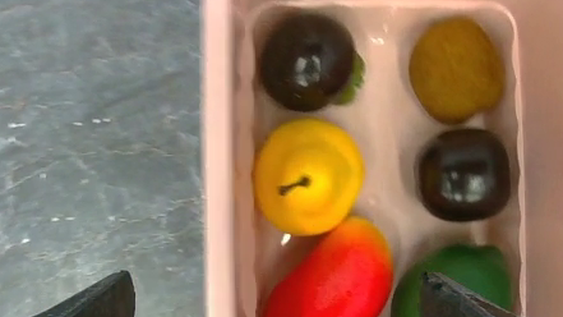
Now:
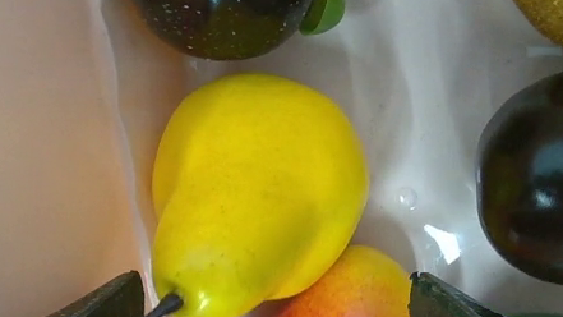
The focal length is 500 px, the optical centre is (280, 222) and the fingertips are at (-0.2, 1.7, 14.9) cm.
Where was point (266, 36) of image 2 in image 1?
[321, 103]
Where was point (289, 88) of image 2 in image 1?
[331, 126]
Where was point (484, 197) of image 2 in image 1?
[421, 179]
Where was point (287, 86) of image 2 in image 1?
[330, 125]
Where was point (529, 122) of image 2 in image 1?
[435, 147]
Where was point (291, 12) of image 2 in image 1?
[335, 93]
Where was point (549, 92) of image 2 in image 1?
[439, 138]
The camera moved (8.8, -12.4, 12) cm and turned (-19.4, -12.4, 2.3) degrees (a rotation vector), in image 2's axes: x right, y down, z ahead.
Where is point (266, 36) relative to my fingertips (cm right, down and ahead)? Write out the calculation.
Same point in image 1: (321, 103)
Lens distortion: small
Without the rotation = (321, 103) rotated by (19.4, 12.4, -2.3) degrees = (441, -116)
Disparity in x = 441 - 266 = 175 px
Pixels from centre = 441 - 280 = 161 px
Depth = (focal length · move right - pixels from centre · move ahead) / disparity = (500 · 8.8 - 161 · 12) / 175 = (4400 - 1932) / 175 = 2468 / 175 = 14.1 cm
Right of the camera = (x - centre x) · depth / focal length = (266 - 280) · 14.1 / 500 = -0.4 cm
Down from the camera = (y - centre y) · depth / focal length = (36 - 222) · 14.1 / 500 = -5.2 cm
From the fingertips = (right, down, depth) - fingertips = (-0.4, -5.2, 14.1) - (-0.2, 1.7, 14.9) = (-0.2, -6.9, -0.8) cm
Would closing now pinch that exact spot? no
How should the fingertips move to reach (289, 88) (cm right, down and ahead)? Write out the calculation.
Same point in image 1: (331, 126)
Lens distortion: small
Without the rotation = (331, 126) rotated by (19.4, 12.4, -2.3) degrees = (453, -86)
Disparity in y = -86 - 88 = -174 px
Pixels from centre = -86 - 222 = -308 px
Depth = (focal length · move down - pixels from centre · move ahead) / disparity = (500 · (-12.4) - (-308) · 12) / (-174) = (-6200 - (-3696)) / (-174) = -2504 / (-174) = 14.4 cm
Right of the camera = (x - centre x) · depth / focal length = (289 - 280) · 14.4 / 500 = 0.3 cm
Down from the camera = (y - centre y) · depth / focal length = (88 - 222) · 14.4 / 500 = -3.9 cm
From the fingertips = (right, down, depth) - fingertips = (0.3, -3.9, 14.4) - (-0.2, 1.7, 14.9) = (0.5, -5.6, -0.5) cm
Would closing now pinch that exact spot? no
